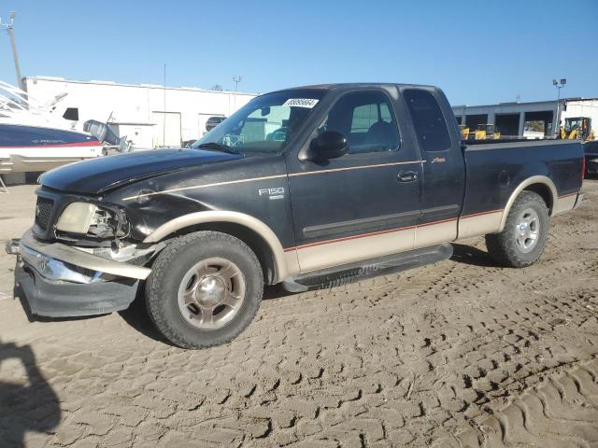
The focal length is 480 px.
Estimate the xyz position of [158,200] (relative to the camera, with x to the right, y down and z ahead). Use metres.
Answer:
(-0.95, -0.16, 3.23)

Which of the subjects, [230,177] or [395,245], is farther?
[395,245]

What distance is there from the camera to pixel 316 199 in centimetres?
387

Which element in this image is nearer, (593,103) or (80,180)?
(80,180)

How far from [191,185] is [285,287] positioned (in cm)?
113

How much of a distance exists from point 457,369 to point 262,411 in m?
1.40

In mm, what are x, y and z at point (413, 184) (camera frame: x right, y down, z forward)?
(1061, -368, 4430)

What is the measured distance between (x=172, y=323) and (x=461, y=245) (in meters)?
4.92

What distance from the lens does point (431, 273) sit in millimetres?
5555

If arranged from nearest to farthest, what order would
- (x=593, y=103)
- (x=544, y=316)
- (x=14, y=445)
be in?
(x=14, y=445) < (x=544, y=316) < (x=593, y=103)

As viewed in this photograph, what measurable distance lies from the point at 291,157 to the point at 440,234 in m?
1.88

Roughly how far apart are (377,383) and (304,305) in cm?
149

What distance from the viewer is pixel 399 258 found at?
4512 mm

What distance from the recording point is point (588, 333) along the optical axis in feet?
12.7

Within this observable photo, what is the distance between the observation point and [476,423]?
105 inches

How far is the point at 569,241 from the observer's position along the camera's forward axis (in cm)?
727

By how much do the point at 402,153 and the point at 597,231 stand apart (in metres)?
5.59

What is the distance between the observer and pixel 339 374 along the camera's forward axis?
320 centimetres

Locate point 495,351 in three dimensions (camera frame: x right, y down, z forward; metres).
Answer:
(1.46, 0.95, 3.55)

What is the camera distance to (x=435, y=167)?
181 inches

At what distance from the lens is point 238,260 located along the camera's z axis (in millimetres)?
3543

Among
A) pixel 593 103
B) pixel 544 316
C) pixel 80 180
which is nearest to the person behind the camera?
pixel 80 180

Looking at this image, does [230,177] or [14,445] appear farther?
[230,177]
